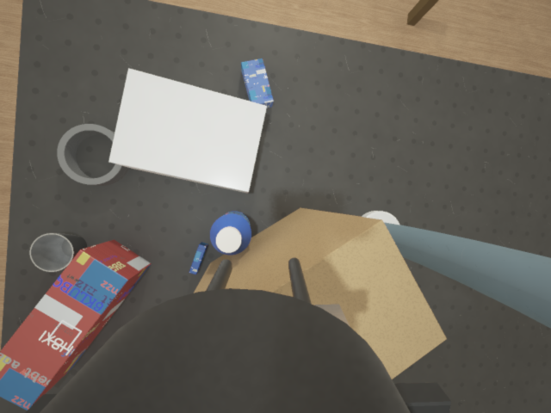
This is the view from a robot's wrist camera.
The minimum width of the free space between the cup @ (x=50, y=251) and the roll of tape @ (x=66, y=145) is 82 mm.
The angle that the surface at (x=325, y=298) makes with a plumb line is 90°.
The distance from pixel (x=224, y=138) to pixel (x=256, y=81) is 131 mm.
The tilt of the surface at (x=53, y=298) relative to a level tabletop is 0°.
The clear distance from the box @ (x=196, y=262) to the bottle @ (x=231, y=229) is 27 mm.
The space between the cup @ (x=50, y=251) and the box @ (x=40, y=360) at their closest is 14 mm.
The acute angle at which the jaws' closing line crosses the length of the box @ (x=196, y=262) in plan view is 69°.
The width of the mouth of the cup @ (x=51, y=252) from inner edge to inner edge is 55 mm.
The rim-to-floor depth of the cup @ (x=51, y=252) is 42 mm.
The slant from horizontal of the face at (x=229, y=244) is 0°.
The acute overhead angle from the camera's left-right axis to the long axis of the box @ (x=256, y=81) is 75°.
